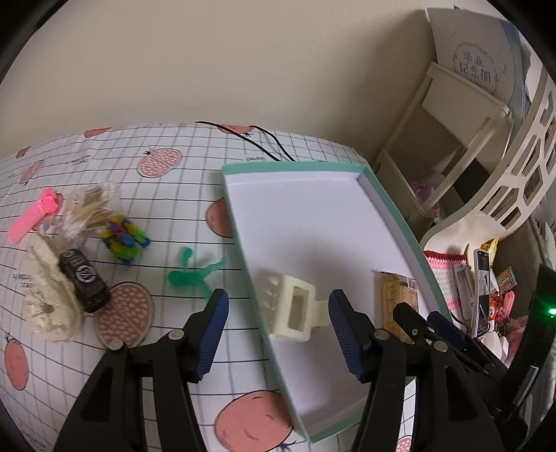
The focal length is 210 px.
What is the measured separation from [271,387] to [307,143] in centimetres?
37.9

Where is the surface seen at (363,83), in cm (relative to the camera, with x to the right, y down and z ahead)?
(17.6, -31.5, 32.3)

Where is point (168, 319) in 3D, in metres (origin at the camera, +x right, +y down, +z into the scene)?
(-0.094, 0.070, 0.159)

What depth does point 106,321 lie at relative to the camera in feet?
0.447

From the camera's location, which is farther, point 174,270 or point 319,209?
point 319,209

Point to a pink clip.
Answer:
(31, 218)

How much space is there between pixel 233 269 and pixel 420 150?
1.870ft

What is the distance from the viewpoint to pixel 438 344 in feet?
0.201

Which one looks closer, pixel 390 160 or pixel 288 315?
pixel 288 315

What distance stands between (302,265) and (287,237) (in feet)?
0.114

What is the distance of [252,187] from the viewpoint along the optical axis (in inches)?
10.23

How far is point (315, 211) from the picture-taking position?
264mm

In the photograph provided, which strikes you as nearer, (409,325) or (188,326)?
(188,326)

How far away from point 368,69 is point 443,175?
1.499 ft

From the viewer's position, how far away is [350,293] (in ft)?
0.697

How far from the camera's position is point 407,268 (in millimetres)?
254

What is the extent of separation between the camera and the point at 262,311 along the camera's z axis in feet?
0.511

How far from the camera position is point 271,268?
8.17 inches
